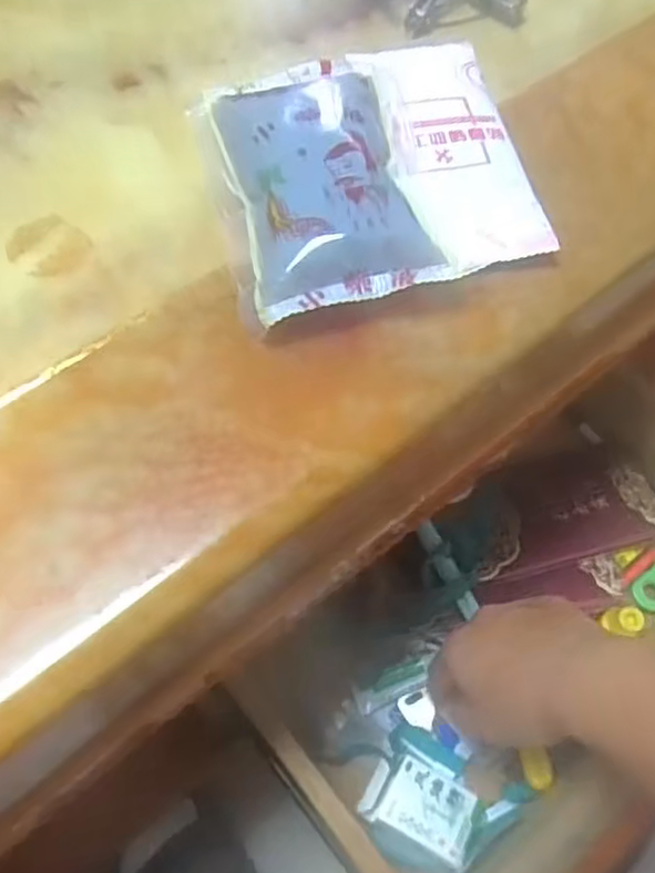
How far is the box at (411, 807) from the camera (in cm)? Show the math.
Endpoints: (358, 810), (478, 810)
Real size ≈ 7.4 cm
Apparent size = 478 - 358 = 120 px
Focal length ≈ 740 px
Depth = focal length × real size / apparent size = 740 × 7.4 / 120 = 45.6 cm
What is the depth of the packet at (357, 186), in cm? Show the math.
Endpoints: (224, 219), (514, 144)
Real size ≈ 12.0 cm
Apparent size = √((514 - 224)² + (219 - 144)²) = 300 px
Depth = focal length × real size / apparent size = 740 × 12.0 / 300 = 29.6 cm
